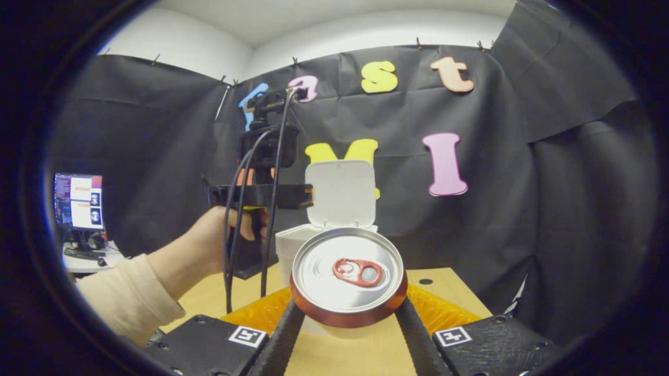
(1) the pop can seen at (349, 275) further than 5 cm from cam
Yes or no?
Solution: Yes.
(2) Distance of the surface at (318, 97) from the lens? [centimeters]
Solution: 103.9 cm.
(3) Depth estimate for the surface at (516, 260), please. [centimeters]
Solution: 59.0 cm.
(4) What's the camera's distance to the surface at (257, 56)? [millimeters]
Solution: 1520 mm.
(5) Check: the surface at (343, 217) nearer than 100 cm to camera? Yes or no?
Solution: Yes.
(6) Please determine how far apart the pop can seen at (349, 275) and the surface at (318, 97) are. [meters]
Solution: 1.134 m.
